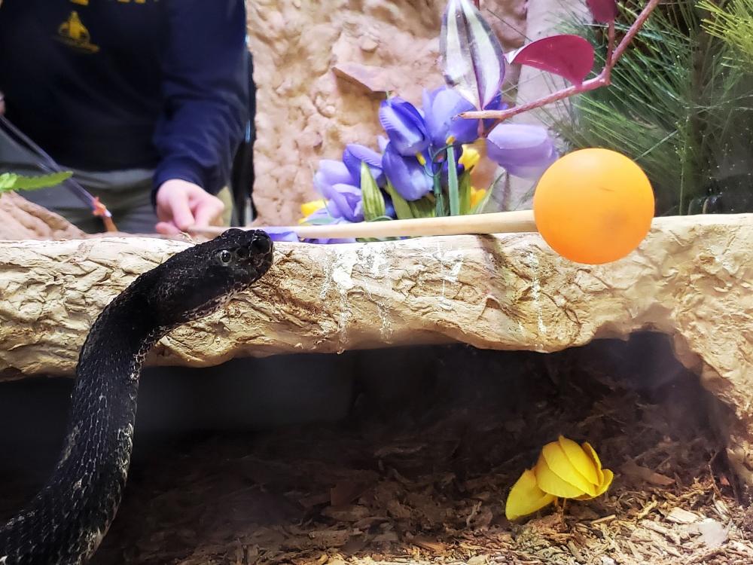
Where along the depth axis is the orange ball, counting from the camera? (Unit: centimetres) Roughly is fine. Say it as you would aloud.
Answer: Twenty-two centimetres.
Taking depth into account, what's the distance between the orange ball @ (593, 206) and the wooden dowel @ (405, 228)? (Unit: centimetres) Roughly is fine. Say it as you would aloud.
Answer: Ten centimetres.
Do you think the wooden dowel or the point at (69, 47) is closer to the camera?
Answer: The wooden dowel.
